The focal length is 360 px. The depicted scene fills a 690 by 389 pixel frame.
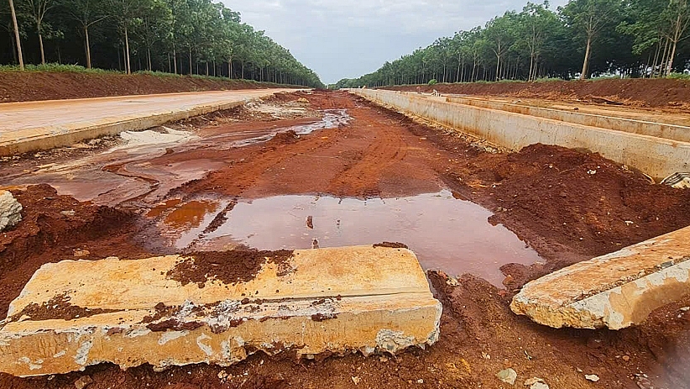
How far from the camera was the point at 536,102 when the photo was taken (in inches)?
723

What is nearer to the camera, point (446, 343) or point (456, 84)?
point (446, 343)

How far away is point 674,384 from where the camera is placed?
2091mm

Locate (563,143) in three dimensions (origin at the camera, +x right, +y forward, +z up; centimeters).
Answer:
(402, 691, 95)

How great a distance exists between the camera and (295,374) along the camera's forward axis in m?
2.07

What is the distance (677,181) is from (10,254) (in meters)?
7.04

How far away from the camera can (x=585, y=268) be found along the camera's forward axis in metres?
2.92

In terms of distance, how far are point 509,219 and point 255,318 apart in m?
3.89

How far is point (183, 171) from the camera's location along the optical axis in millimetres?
6329

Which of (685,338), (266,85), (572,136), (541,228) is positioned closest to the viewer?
(685,338)

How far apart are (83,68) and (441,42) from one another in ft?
222

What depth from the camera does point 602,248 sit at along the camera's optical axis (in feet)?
12.7

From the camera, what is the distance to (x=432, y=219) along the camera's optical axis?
4.78 meters

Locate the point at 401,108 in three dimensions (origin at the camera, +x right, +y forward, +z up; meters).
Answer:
(3.37, 22.11, 5.20)

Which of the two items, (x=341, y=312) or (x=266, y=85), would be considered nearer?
(x=341, y=312)

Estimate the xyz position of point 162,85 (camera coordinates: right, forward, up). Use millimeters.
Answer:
(-15284, 29491, 9129)

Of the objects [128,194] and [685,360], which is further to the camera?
[128,194]

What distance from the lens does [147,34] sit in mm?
30951

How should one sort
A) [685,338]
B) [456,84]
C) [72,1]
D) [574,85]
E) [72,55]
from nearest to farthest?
[685,338] → [72,1] → [574,85] → [72,55] → [456,84]

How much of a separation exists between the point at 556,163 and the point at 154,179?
660 centimetres

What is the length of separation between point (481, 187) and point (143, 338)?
566 cm

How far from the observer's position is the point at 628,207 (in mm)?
4616

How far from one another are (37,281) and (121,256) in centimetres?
88
